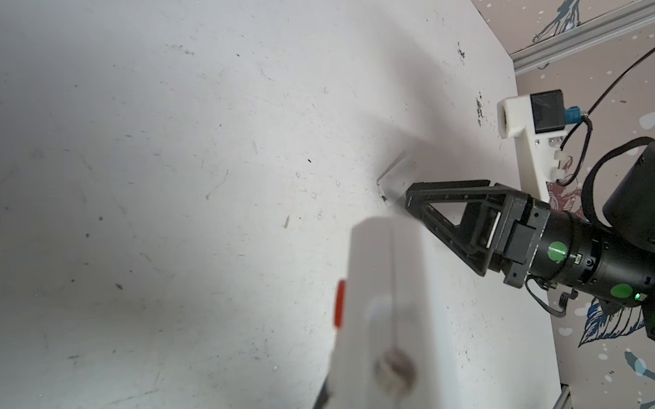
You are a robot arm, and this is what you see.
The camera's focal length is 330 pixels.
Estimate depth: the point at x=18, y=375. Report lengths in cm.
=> About 13.5cm.
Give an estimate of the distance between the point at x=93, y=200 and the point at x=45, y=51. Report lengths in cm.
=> Just about 5.9cm.
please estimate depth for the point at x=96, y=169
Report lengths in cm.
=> The point at x=96, y=169 sits about 15.8cm away.
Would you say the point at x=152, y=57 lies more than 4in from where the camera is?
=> Yes
